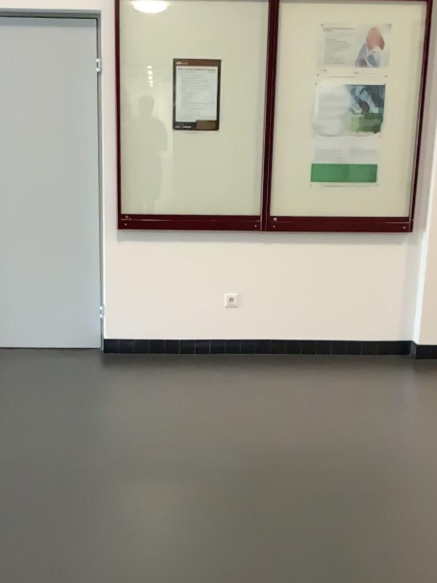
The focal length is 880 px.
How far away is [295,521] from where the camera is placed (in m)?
3.24

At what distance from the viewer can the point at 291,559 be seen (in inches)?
116

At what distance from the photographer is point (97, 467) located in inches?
146

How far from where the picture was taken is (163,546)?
300cm

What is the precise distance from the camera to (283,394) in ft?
15.9

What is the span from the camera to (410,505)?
3405 mm

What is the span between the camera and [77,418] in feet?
14.1
